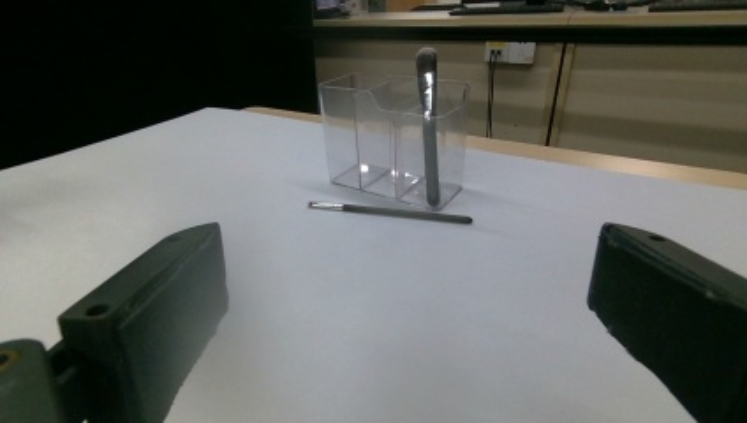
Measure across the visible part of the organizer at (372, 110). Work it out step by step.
Physical span ≈ 13.3 cm
Opposite edges: (324, 135), (465, 146)
Apparent span = √((465 - 324)² + (146 - 135)²) = 141 px
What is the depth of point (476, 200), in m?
0.35
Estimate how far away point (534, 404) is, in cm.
17.9
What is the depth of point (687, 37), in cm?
86.0
